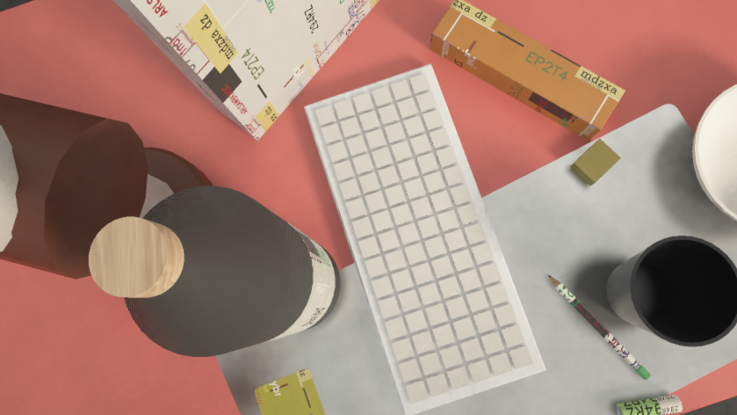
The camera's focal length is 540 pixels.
Prompt: Along the viewing direction, how far away is the cup at (679, 291)? (in mm) Just the number.
Response: 469

Prompt: Along the viewing direction, how far away is the battery at (649, 407)? (in mm) Just the number.
Response: 455

Prompt: the camera and the pencil at (601, 329) more than 1000 mm apart? Reply YES or NO.
Response: NO

Prompt: What is the depth value of the box at (525, 69)? (in mm) Just the number.
Response: 492

Prompt: What's the camera depth reading for point (718, 239)? (in mm) Just the number.
Response: 489

Prompt: Say the depth of point (611, 273). (in mm) Just the number.
Response: 490

Prompt: I'd like to know the distance between the pencil at (601, 329) and the cup at (679, 291). (in mm) Just the number.
Response: 74

